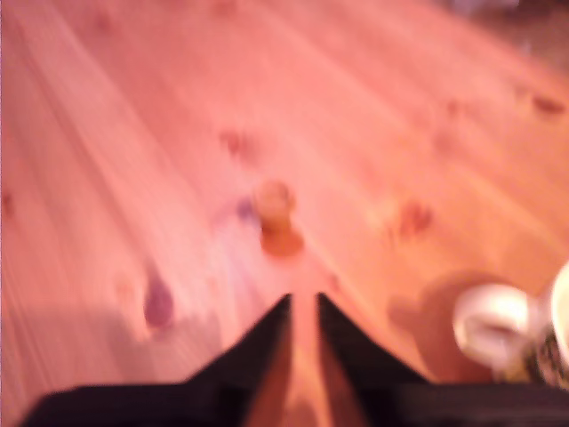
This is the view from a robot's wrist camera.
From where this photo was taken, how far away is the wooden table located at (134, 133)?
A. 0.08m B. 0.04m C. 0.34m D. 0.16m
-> C
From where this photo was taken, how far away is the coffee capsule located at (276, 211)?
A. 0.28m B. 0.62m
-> A
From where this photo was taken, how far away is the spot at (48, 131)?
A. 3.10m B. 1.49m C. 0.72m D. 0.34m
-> D
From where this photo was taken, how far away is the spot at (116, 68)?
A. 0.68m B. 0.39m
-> B
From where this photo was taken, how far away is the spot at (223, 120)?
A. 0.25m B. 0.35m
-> B
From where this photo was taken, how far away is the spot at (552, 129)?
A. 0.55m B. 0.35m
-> B
